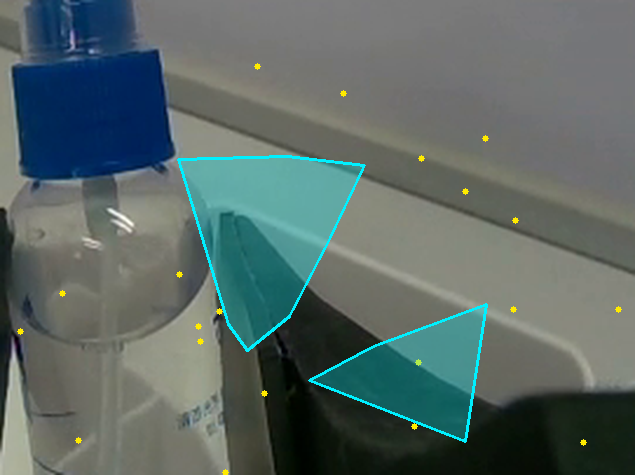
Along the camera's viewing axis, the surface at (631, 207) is 0.42 m out.
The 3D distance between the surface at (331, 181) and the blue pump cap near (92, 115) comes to 0.31 m.
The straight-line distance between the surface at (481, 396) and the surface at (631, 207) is 0.23 m.
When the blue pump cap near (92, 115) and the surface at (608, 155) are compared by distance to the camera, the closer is the blue pump cap near (92, 115).
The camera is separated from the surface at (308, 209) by 0.42 m.
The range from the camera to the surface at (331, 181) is 0.43 m.
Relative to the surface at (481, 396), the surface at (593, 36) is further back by 0.16 m.
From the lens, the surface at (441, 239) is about 0.41 m away.
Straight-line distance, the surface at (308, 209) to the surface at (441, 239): 0.06 m.
